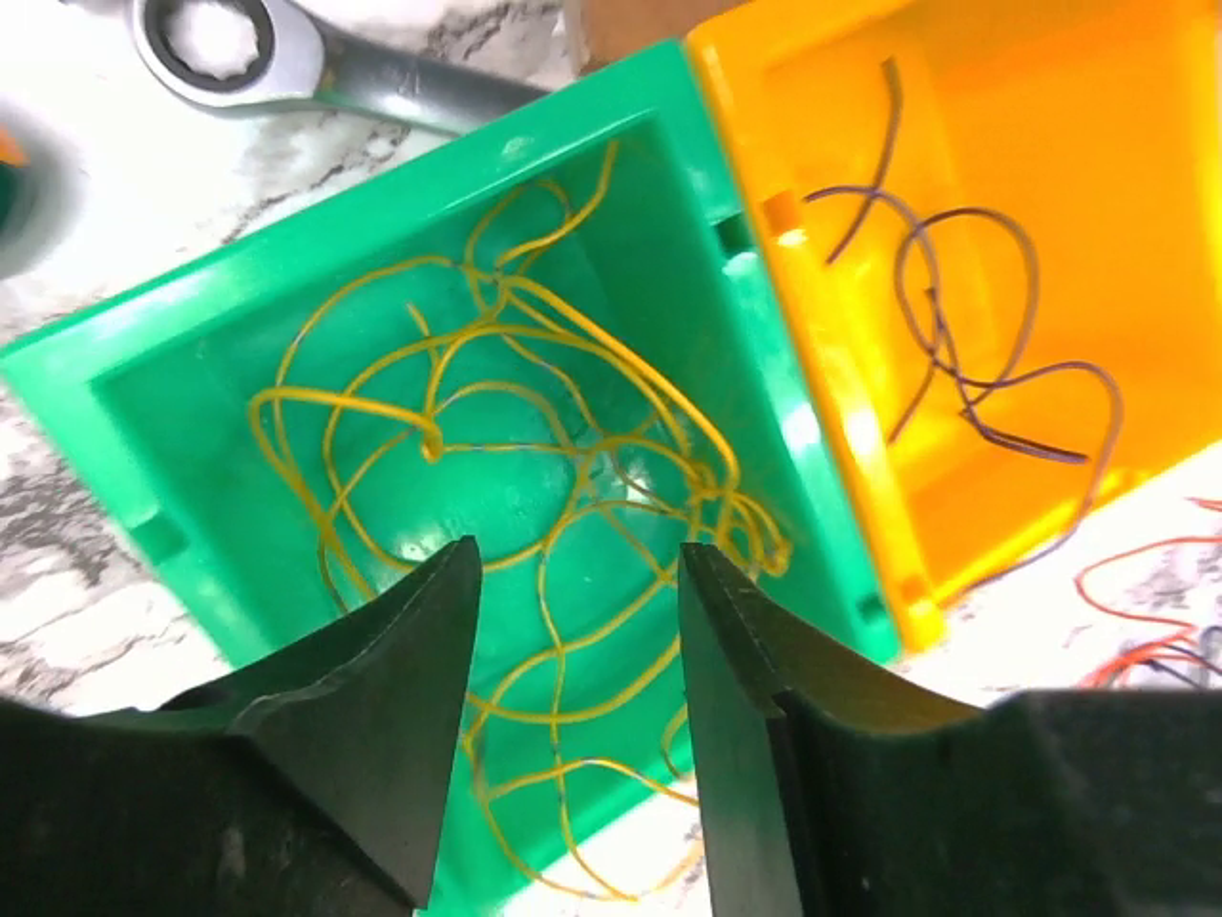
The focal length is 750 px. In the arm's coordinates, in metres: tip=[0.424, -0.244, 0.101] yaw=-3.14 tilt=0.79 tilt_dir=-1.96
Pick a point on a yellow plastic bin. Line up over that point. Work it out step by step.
Yellow plastic bin: pixel (1066, 115)
Where the gripper would land: (504, 496)
Gap right in the image ≈ 0.133 m
Gap up in the image ≈ 0.101 m
Image right, in the arm's axes = (cos(yaw), sin(yaw)) = (cos(-3.14), sin(-3.14)) = (-1.000, -0.002)
Image up, in the arm's axes = (-sin(yaw), cos(yaw)) = (0.002, -1.000)
Move = gap right * image right + gap up * image up = 0.133 * (-1.000, -0.002) + 0.101 * (0.002, -1.000) = (-0.133, -0.101) m
Goal = tip + move = (0.424, -0.244) + (-0.133, -0.101) = (0.291, -0.345) m
Distance to move = sqrt((-0.133)^2 + (-0.101)^2) = 0.167 m
Lined up before moving (within 0.02 m)? 0.167 >= 0.02, so no
